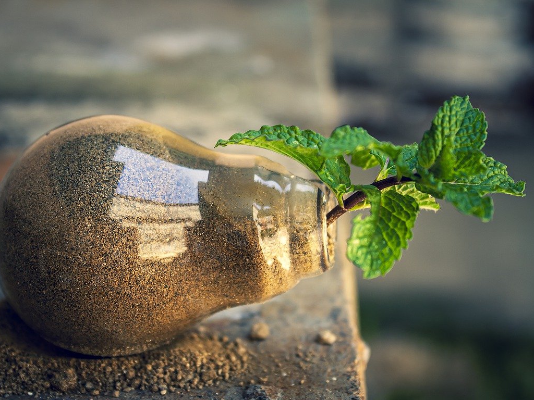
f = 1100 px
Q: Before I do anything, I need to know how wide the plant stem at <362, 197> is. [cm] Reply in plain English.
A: The plant stem at <362, 197>: about 0.3 centimetres.
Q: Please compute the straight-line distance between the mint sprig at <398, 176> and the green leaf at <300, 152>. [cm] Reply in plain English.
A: Looks like 2.7 centimetres.
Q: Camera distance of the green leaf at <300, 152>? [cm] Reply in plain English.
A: The green leaf at <300, 152> sits about 29.9 centimetres away.
